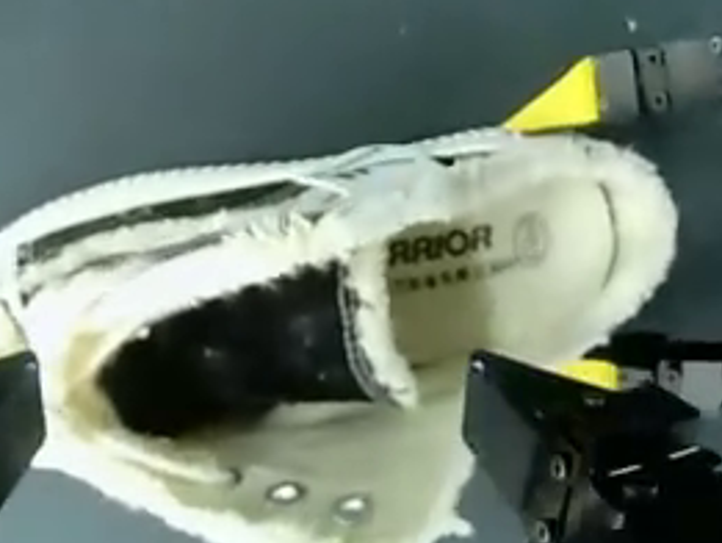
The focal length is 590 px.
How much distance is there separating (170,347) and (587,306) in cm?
13.3

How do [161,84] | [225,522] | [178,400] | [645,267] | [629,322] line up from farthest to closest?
[629,322] → [161,84] → [645,267] → [178,400] → [225,522]

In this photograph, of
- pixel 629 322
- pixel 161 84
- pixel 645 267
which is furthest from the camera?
pixel 629 322

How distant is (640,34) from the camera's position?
0.207 m

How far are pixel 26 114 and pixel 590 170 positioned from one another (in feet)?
0.690

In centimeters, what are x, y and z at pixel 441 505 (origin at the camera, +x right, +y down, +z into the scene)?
(2.2, 6.0, 14.1)

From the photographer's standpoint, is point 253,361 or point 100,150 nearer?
point 253,361

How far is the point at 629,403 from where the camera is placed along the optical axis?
8.5 cm

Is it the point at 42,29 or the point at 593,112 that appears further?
the point at 42,29

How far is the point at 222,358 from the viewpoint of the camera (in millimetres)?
153

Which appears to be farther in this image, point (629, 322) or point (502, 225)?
point (629, 322)

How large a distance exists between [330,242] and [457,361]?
0.087 m

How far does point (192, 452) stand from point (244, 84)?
12.9 cm

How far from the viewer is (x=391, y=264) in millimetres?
196

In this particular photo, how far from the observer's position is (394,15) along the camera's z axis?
0.201m

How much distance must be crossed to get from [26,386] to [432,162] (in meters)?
0.112

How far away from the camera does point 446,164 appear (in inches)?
6.04

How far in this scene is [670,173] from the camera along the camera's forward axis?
8.54 inches

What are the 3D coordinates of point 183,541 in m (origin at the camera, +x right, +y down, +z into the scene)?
(-0.072, 0.125, 0.237)

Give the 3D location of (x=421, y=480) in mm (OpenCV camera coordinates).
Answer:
(18, 55, 148)

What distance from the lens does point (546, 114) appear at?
17.6 centimetres

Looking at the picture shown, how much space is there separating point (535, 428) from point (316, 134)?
0.485 ft

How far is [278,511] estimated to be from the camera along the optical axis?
0.142 meters
